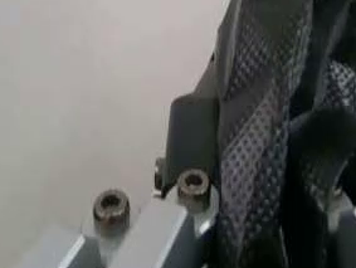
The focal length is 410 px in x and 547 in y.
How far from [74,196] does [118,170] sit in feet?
0.165

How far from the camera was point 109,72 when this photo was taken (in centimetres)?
41.0

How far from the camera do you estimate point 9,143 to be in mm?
417

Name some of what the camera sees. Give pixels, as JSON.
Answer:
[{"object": "garbage bag", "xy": [302, 111]}]

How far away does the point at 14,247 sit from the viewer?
1.463 ft

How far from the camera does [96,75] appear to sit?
409 millimetres

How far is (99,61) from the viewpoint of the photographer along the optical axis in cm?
40.6

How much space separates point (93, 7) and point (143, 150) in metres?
0.121

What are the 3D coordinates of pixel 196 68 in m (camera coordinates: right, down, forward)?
(0.020, -0.051, 0.417)

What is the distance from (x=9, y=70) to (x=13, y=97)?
21mm

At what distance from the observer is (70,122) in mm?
419

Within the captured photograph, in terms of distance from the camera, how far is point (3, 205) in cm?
43.3

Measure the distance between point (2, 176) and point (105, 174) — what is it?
103 mm

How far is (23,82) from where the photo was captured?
404 mm

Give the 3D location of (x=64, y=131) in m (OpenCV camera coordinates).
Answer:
(-0.114, -0.003, 0.420)
